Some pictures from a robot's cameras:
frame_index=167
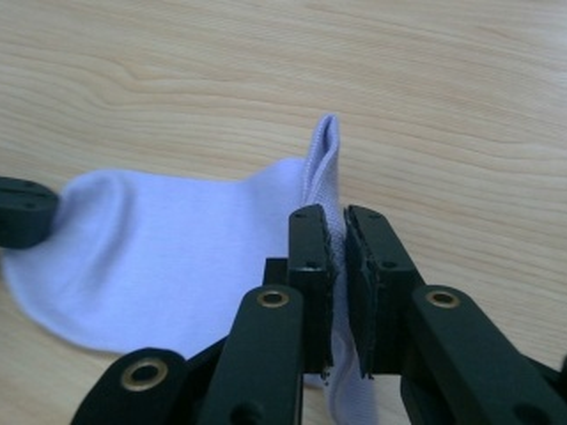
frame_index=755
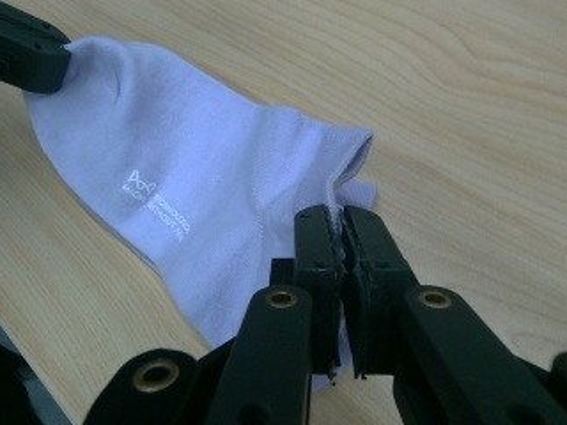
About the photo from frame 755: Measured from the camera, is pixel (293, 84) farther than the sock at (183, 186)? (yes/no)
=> Yes
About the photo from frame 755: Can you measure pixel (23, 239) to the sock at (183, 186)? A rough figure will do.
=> 0.09 m
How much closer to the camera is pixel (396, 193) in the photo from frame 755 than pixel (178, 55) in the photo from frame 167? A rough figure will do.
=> 0.08 m
